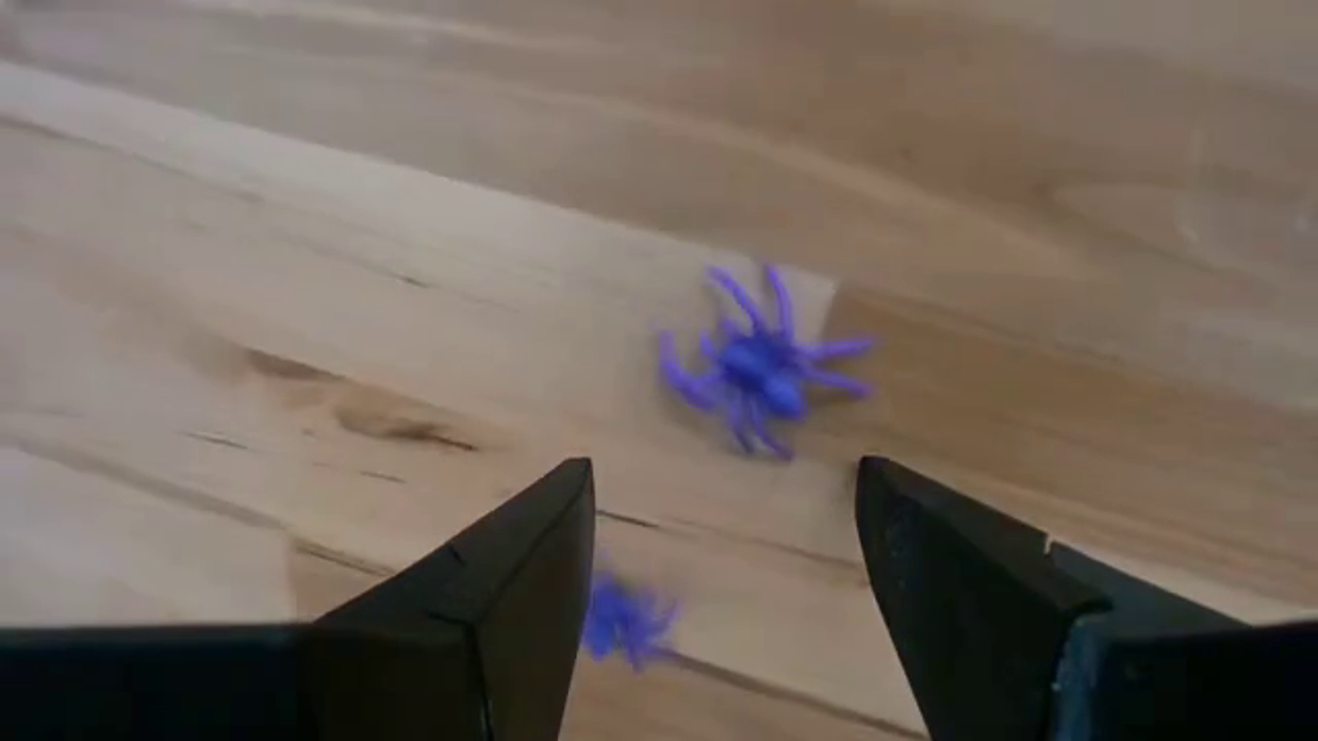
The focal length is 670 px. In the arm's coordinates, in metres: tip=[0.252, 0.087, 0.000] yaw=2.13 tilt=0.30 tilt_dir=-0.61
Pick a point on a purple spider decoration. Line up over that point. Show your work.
Purple spider decoration: pixel (748, 387)
Where the gripper would land: (746, 454)
Offset right in the picture ≈ 0.000 m
Offset up in the picture ≈ 0.013 m
Picture right, in the arm's axes = (cos(yaw), sin(yaw)) = (cos(2.13), sin(2.13)) = (-0.531, 0.848)
Picture up, in the arm's axes = (-sin(yaw), cos(yaw)) = (-0.848, -0.531)
Move = offset right × picture right + offset up × picture up = 0.000 × (-0.531, 0.848) + 0.013 × (-0.848, -0.531) = (-0.011, -0.007) m
New position = tip + move = (0.252, 0.087) + (-0.011, -0.007) = (0.241, 0.080) m
Distance to move = √((-0.011)² + (-0.007)²) = 0.013 m
Lined up before moving (within 0.02 m)? 0.013 < 0.02, so yes
